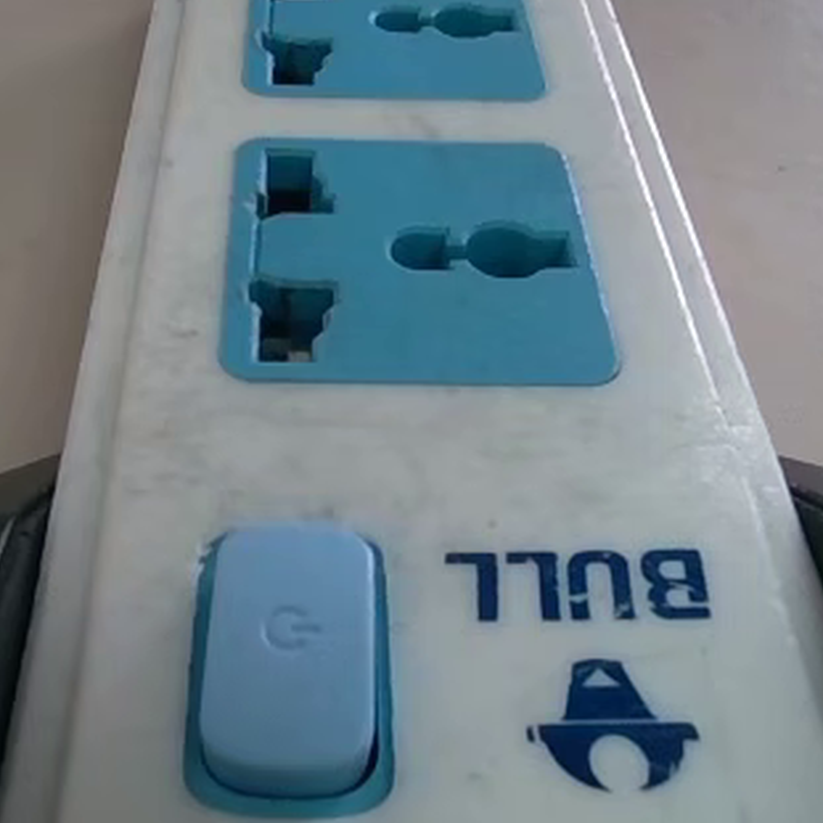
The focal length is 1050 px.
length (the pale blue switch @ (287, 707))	1.8 centimetres.
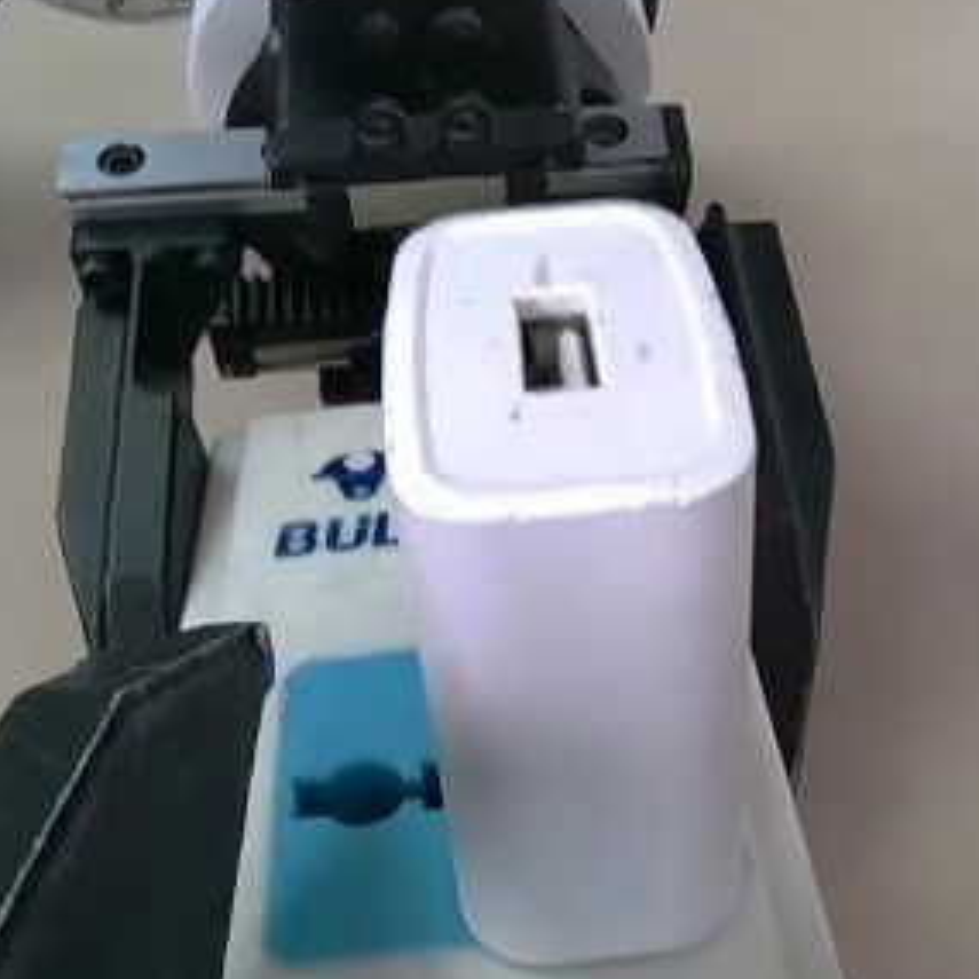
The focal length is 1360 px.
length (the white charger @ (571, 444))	6.0 centimetres.
